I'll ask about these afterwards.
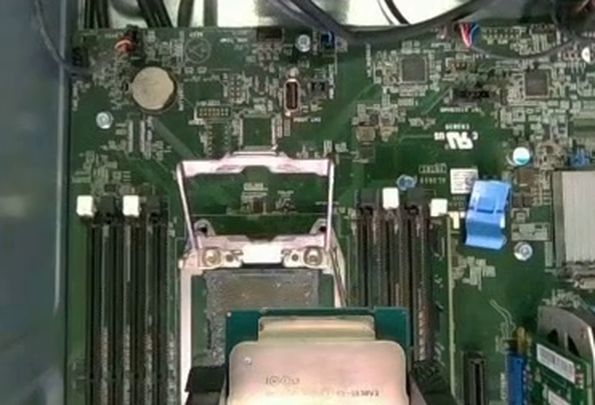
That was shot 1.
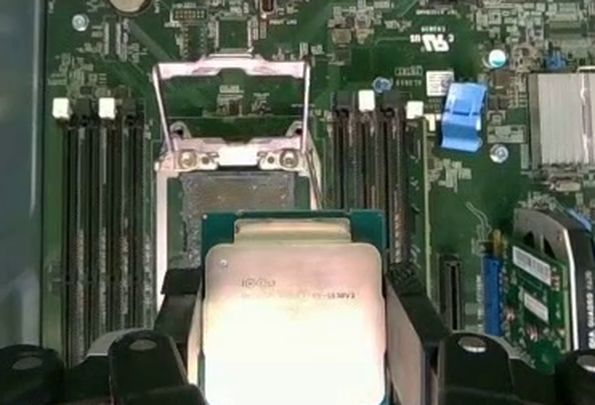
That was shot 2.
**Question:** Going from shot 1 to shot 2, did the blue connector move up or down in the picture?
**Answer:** Up

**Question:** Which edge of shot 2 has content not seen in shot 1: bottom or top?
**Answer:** Bottom

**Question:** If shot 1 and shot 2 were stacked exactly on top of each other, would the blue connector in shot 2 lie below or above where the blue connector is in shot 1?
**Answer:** Above

